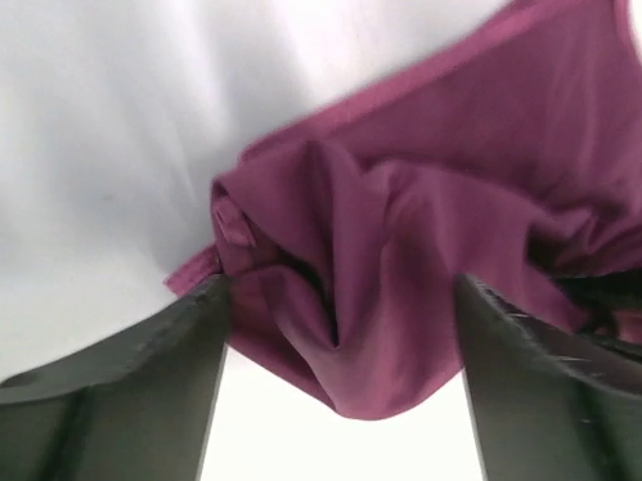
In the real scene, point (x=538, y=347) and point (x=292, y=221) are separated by 3.4 inches, point to point.
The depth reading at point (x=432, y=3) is 7.1 inches.
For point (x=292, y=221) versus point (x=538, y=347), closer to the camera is point (x=538, y=347).
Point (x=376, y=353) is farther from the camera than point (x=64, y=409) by 3.5 inches.
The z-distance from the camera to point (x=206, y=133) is 6.4 inches.
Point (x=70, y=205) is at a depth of 6.0 inches.
